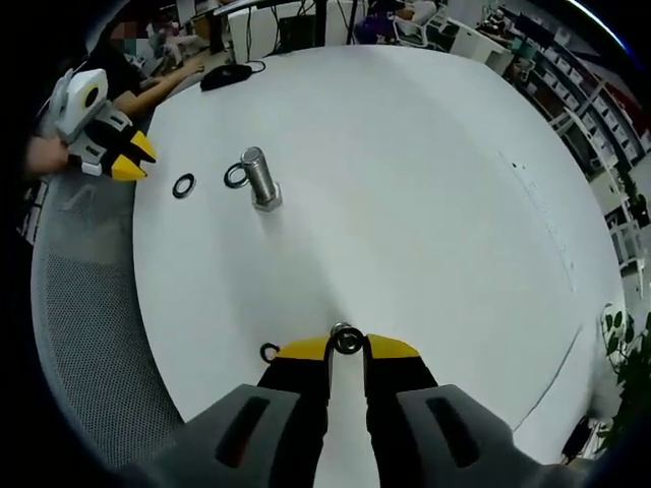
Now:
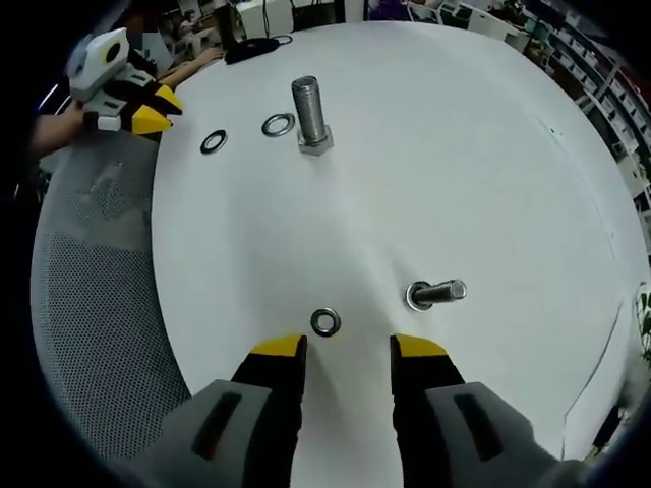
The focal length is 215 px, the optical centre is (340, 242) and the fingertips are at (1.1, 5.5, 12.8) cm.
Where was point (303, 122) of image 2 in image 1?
[255, 184]
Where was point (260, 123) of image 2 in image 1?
[224, 171]
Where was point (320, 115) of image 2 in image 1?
[269, 179]
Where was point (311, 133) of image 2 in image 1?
[262, 193]
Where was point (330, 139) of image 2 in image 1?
[279, 198]
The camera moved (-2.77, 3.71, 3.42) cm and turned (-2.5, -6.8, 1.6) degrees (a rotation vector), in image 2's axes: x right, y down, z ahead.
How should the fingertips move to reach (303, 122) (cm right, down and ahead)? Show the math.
Same point in image 1: (255, 184)
Lens distortion: too large to triangulate
Depth by eye ≈ 14.9 cm
Right of the camera ≈ -2.9 cm
Down from the camera ≈ -9.5 cm
From the fingertips = (right, down, depth) − fingertips = (-2.9, -9.5, 14.9) − (1.1, 5.5, 12.8) = (-4.0, -15.0, 2.1) cm
Between the fingers? no
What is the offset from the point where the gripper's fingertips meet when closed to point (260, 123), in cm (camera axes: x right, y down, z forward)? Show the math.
Same point in image 1: (224, 171)
Lens distortion: too large to triangulate
Depth by eye ≈ 19.6 cm
Right of the camera ≈ -8.6 cm
Down from the camera ≈ -13.0 cm
From the fingertips = (right, down, depth) − fingertips = (-8.6, -13.0, 19.6) − (1.1, 5.5, 12.8) = (-9.7, -18.5, 6.8) cm
Between the fingers? no
